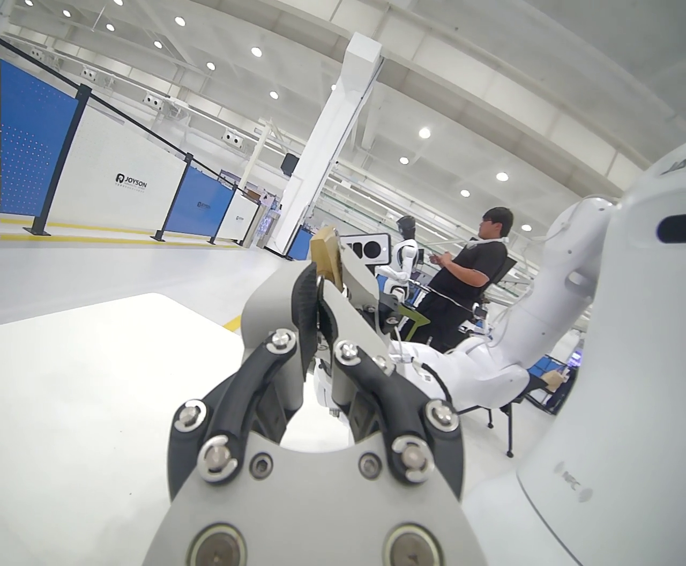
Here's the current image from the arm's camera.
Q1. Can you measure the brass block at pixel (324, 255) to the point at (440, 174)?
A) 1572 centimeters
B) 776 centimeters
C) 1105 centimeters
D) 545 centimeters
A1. B)

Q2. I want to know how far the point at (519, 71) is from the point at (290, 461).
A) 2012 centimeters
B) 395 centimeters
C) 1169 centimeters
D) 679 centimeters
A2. D)

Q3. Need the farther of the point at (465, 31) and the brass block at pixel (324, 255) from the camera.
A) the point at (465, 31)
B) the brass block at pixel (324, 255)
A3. A)

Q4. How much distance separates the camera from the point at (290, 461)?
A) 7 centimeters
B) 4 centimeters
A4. A)

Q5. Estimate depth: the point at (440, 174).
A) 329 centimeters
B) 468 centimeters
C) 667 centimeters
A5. C)

